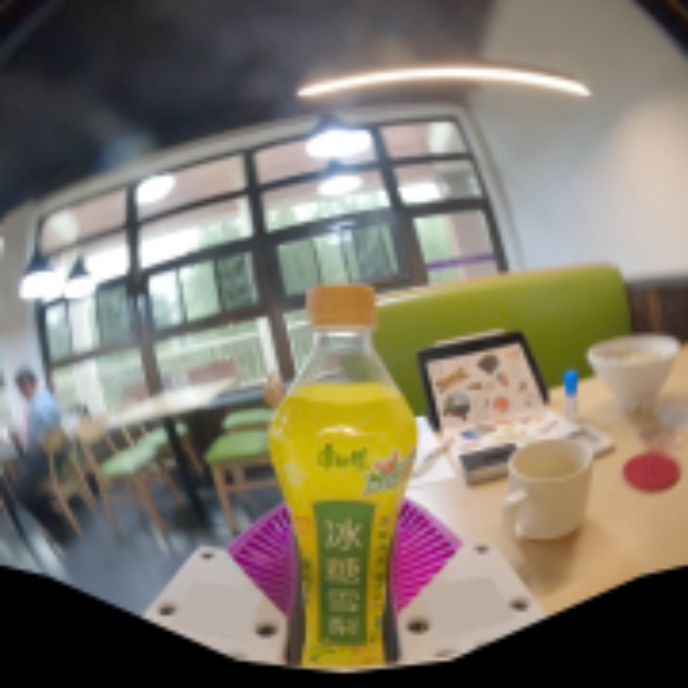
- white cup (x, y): [548, 487]
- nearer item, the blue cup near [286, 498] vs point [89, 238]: no blue cup in this image
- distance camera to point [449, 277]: 3.09 m
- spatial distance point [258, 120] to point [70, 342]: 3.00 m
